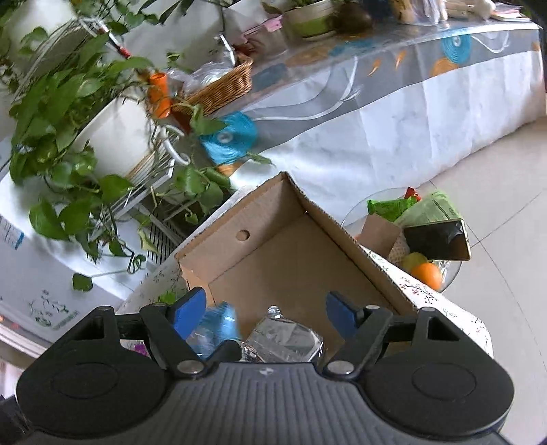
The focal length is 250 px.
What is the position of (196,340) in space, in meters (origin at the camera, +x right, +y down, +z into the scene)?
(-0.053, 0.083, 0.181)

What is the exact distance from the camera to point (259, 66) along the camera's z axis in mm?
547

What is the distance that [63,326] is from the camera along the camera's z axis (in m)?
0.527

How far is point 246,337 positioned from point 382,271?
0.180 meters

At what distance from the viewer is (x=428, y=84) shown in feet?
1.306

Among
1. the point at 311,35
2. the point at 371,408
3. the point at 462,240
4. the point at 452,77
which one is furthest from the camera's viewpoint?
the point at 311,35

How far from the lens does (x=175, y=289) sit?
43.4 centimetres

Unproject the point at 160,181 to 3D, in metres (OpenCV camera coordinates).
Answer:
(-0.164, -0.083, 0.370)

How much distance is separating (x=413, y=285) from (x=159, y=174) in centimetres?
40.8

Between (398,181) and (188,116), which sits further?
(398,181)

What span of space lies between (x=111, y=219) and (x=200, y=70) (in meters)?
0.342

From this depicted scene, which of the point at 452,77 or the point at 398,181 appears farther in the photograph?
the point at 398,181

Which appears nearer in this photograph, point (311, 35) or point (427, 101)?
point (427, 101)

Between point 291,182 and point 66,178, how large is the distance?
1.105 ft

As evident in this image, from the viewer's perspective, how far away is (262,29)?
473 mm

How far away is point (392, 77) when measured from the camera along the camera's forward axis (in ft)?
1.269

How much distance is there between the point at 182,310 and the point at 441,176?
762 mm

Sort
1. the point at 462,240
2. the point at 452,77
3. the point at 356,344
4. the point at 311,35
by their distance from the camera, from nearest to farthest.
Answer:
the point at 356,344, the point at 462,240, the point at 452,77, the point at 311,35

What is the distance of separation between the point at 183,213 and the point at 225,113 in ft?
1.356

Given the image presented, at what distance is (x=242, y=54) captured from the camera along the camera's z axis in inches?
18.60

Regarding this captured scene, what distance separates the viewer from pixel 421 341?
0.197 ft

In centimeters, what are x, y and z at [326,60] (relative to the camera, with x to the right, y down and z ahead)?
(11.9, -33.5, 39.8)

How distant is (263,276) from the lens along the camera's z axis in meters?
0.340
